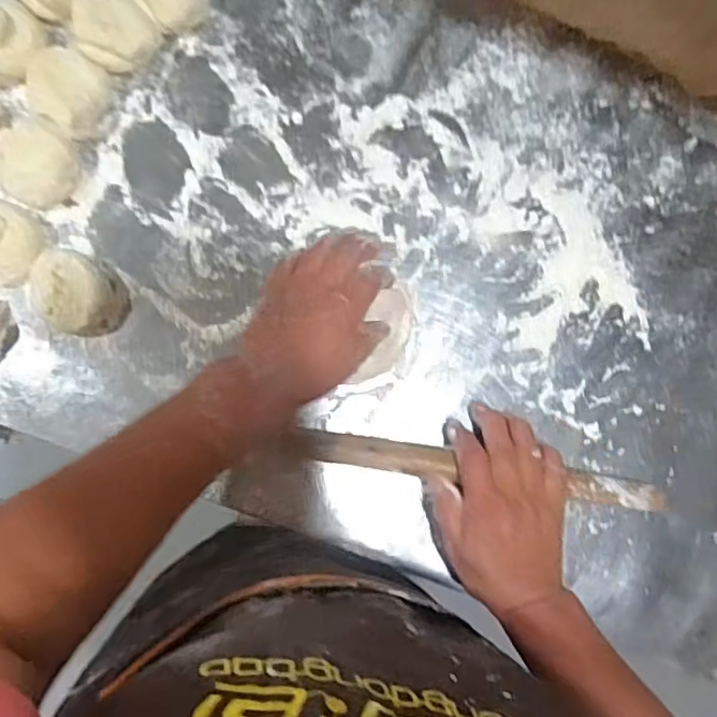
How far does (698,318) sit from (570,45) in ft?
0.81

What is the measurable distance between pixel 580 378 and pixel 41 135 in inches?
17.58

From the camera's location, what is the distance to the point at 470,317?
1.733 ft

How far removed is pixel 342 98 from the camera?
1.716 feet

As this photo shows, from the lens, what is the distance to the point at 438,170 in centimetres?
52.9

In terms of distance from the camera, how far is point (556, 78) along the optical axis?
539 mm

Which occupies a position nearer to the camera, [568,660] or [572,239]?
[568,660]

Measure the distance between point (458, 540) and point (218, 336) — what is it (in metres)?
0.24

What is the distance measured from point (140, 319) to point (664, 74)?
1.529 ft

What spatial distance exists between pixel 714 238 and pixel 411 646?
1.438ft

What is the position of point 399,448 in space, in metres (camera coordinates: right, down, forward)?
(0.033, 0.071, 0.494)

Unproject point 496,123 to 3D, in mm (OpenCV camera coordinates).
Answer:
(112, -186, 535)

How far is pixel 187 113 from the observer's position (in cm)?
51.1

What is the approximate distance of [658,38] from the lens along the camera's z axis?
52.7 cm

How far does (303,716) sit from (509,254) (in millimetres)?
404

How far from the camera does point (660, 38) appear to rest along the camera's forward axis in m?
0.53

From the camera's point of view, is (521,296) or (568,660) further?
(521,296)

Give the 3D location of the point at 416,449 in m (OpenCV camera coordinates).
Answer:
(0.046, 0.072, 0.497)

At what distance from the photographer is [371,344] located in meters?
0.48

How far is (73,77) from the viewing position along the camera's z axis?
480 millimetres
